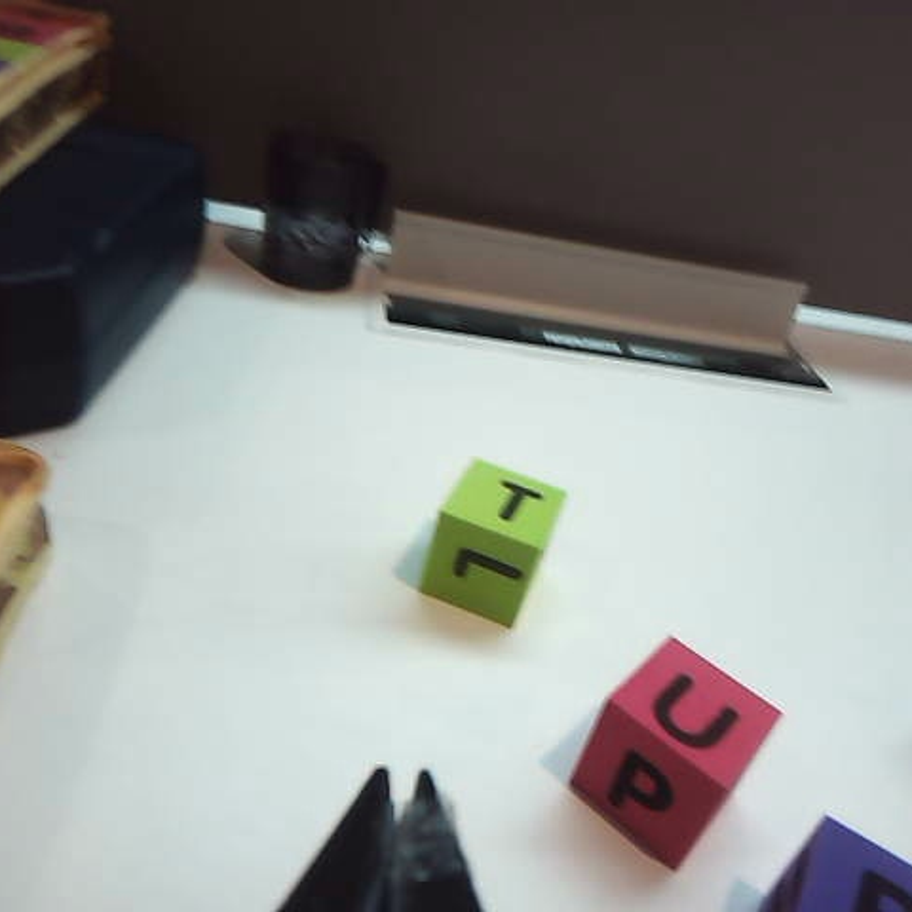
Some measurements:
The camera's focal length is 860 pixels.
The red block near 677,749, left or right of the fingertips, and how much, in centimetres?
Right 7.5 centimetres.
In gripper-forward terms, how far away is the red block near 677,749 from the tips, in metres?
Roughly 0.150 metres.
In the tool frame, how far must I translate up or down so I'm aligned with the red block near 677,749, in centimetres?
Down 15.5 centimetres.
